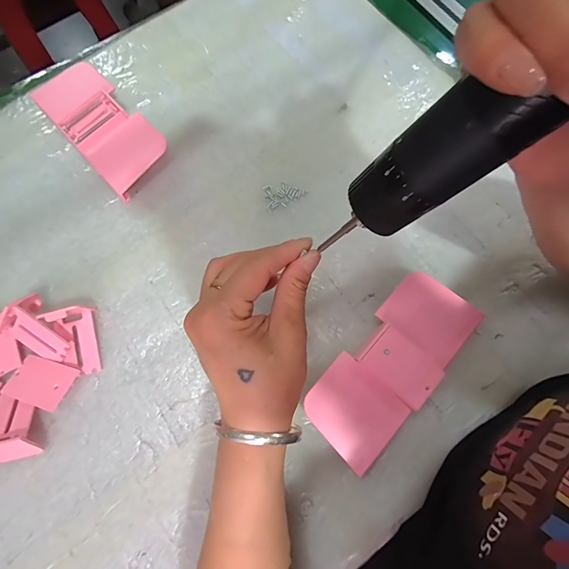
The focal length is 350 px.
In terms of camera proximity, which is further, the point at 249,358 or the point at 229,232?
the point at 229,232

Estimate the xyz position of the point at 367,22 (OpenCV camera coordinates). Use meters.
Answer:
(0.100, -0.316, 0.417)

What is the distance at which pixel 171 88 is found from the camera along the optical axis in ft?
1.298

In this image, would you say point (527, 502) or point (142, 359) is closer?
point (527, 502)

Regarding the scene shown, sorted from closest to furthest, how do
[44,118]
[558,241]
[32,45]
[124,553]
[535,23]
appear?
[535,23], [558,241], [124,553], [44,118], [32,45]

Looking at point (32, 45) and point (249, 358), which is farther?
point (32, 45)

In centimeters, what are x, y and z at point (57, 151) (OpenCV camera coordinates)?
(-24.4, -14.3, 37.1)

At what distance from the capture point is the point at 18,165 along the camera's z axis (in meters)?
0.370

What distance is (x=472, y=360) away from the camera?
306 millimetres

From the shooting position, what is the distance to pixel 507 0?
10.0 cm

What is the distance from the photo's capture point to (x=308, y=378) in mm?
289

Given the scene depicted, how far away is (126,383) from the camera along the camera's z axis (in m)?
0.302

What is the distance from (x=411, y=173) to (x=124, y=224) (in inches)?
11.77

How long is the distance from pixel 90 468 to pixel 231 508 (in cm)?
16.2

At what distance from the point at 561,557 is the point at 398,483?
136mm

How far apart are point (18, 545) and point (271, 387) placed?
0.862 ft

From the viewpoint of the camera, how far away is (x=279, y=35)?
41.2 centimetres

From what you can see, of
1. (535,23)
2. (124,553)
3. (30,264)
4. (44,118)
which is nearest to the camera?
(535,23)

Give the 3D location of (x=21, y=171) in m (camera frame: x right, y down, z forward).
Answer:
(-0.280, -0.120, 0.367)

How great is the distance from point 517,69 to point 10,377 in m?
0.388

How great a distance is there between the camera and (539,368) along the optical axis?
0.986 feet

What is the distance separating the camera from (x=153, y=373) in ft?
0.996

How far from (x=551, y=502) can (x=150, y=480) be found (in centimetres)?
26.9
